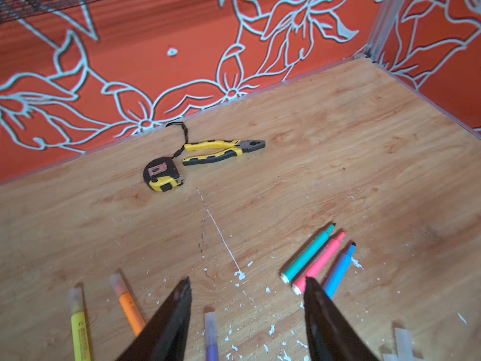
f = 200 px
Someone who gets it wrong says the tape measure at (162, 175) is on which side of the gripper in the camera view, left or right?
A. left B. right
B
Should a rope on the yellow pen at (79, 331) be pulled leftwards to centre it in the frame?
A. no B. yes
A
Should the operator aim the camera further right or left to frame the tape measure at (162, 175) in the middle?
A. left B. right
A
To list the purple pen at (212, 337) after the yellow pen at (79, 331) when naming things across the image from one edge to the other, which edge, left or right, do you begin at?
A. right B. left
B
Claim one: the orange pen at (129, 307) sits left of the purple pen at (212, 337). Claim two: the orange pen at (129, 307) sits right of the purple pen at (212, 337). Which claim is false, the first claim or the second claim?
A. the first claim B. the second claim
B
